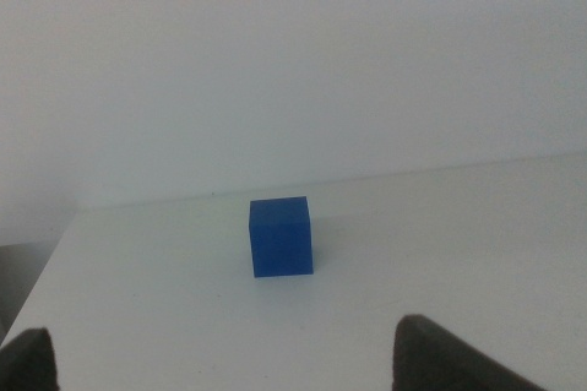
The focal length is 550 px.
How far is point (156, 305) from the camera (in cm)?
46.9
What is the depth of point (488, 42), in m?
0.572
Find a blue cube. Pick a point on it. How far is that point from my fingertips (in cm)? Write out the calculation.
Where the fingertips would meet: pixel (235, 356), depth ≈ 11.9 cm
Blue cube: pixel (281, 245), depth ≈ 46.1 cm
Forward = object depth - fingertip depth = 46.1 - 11.9 = 34.2 cm
Right of the fingertips ≈ 4.9 cm
Down from the fingertips ≈ -1.0 cm
Distance = √(forward² + right² + down²) = √(34.2² + 4.9² + (-1.0)²) = 34.6 cm
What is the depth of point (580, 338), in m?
0.357
